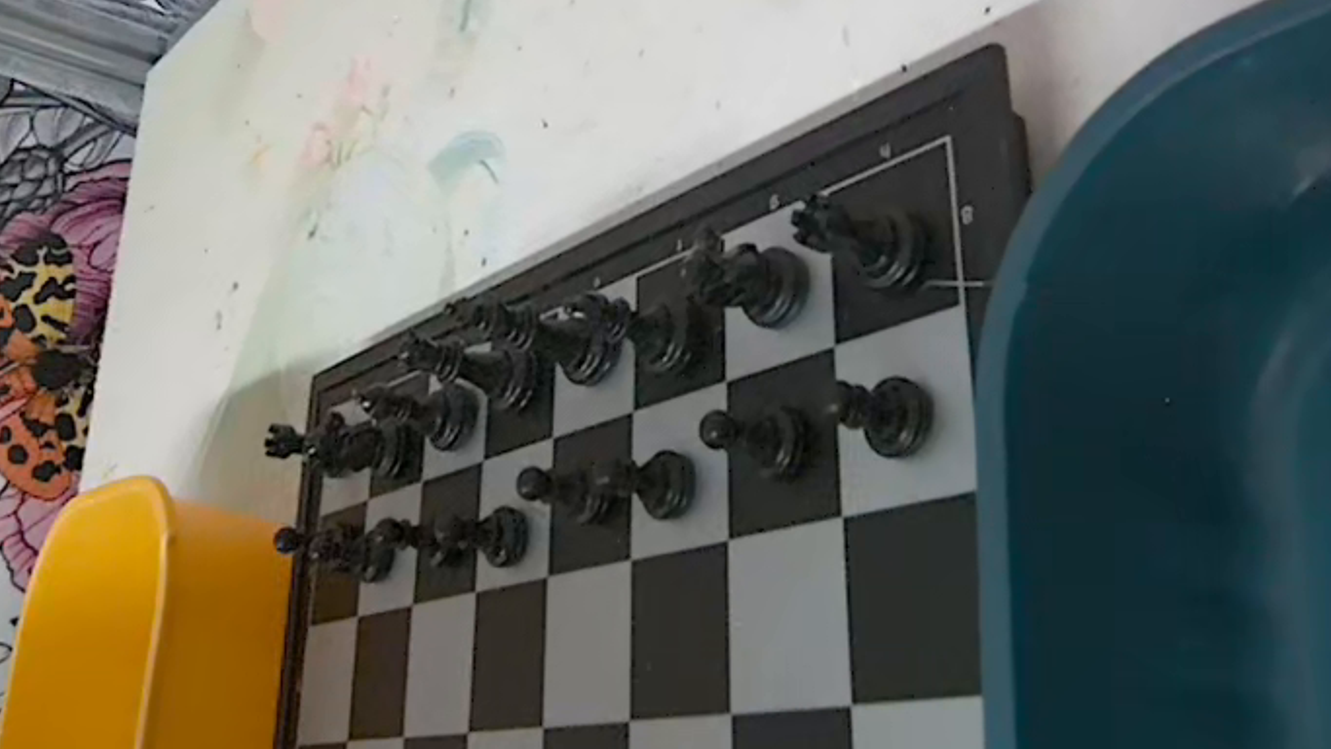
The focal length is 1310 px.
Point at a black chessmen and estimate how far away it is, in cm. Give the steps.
Pixel: (889, 250)
Edges: (790, 231), (928, 258)
Size in the image = √((928 - 790)² + (258 - 231)²) = 141 px
Physical size ≈ 3.0 cm
Depth = focal length · physical size / size in the image = 1310 · 3.0 / 141 = 27.9 cm
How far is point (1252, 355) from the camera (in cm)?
22.1
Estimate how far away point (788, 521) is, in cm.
29.3
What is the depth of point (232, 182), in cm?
68.0
